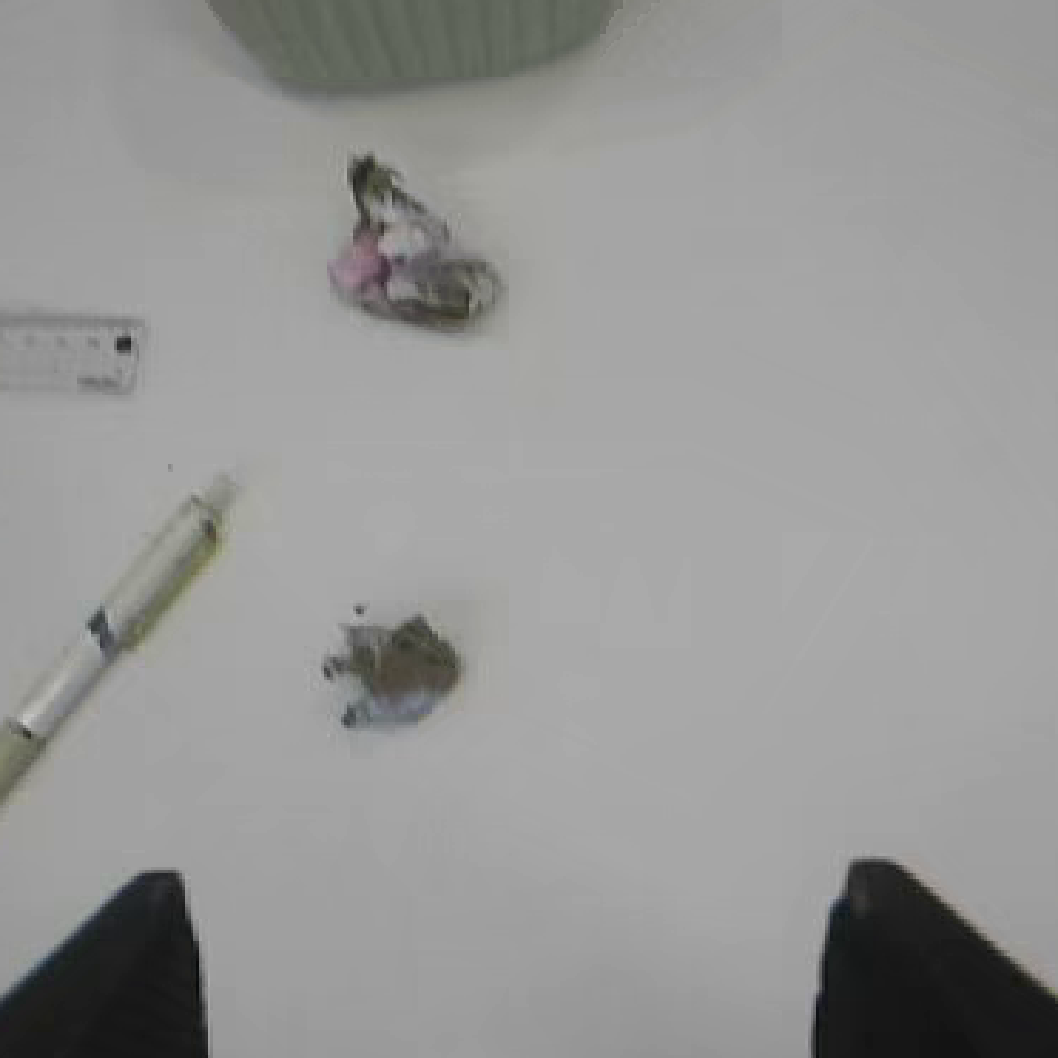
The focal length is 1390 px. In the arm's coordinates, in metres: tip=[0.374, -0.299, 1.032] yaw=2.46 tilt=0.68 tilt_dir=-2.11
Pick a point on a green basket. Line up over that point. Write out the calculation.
Green basket: pixel (317, 35)
Spot straight below the gripper: (600, 945)
Error right in the image: about -0.080 m
Error up in the image: about 0.279 m
Image right, in the arm's axes = (cos(yaw), sin(yaw)) = (cos(2.46), sin(2.46)) = (-0.777, 0.630)
Image up, in the arm's axes = (-sin(yaw), cos(yaw)) = (-0.630, -0.777)
Move = error right * image right + error up * image up = -0.080 * (-0.777, 0.630) + 0.279 * (-0.630, -0.777) = (-0.114, -0.267) m
Goal = tip + move = (0.374, -0.299) + (-0.114, -0.267) = (0.260, -0.566) m
Length of the move = sqrt((-0.114)^2 + (-0.267)^2) = 0.290 m
Lined up already (within 0.02 m)? 0.290 >= 0.02, so no
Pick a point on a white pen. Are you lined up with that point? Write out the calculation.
White pen: pixel (183, 541)
Spot straight below the gripper: (600, 945)
Error right in the image: about -0.122 m
Error up in the image: about 0.121 m
Image right, in the arm's axes = (cos(yaw), sin(yaw)) = (cos(2.46), sin(2.46)) = (-0.777, 0.630)
Image up, in the arm's axes = (-sin(yaw), cos(yaw)) = (-0.630, -0.777)
Move = error right * image right + error up * image up = -0.122 * (-0.777, 0.630) + 0.121 * (-0.630, -0.777) = (0.019, -0.171) m
Goal = tip + move = (0.374, -0.299) + (0.019, -0.171) = (0.393, -0.470) m
Length of the move = sqrt(0.019^2 + (-0.171)^2) = 0.172 m
Lined up (within 0.02 m)? 0.172 >= 0.02, so no
